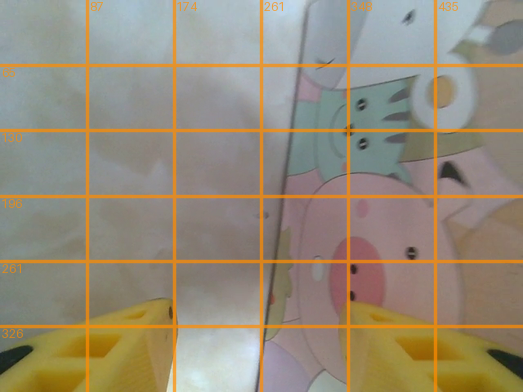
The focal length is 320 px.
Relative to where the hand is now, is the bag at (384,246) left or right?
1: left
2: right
2
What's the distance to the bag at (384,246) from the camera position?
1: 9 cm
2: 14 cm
1
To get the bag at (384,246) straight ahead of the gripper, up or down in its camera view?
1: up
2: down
1
